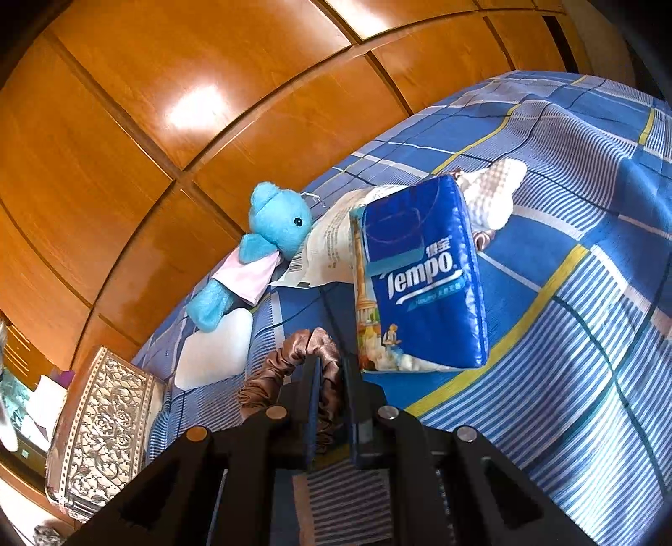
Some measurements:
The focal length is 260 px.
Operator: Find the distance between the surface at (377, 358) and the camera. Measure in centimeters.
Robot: 10.2 cm
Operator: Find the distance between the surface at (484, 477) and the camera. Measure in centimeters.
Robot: 4.6 cm
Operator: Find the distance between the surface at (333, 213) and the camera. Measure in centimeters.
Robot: 19.1 cm
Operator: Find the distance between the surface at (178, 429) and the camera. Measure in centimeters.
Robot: 18.4 cm
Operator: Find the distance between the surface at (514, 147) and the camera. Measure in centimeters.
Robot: 15.8 cm
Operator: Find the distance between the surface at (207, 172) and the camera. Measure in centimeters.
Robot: 36.7 cm
